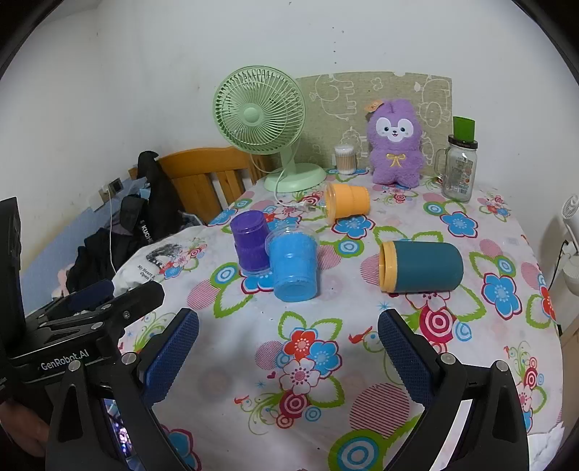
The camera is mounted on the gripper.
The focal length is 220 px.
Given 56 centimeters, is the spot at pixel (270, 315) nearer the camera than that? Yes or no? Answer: Yes.
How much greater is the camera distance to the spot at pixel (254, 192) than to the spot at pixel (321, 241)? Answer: About 22.0 centimeters.
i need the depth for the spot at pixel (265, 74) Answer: About 35.3 centimeters.
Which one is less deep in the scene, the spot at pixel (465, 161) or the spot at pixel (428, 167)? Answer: The spot at pixel (465, 161).
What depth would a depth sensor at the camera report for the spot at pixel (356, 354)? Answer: About 21.2 centimeters.
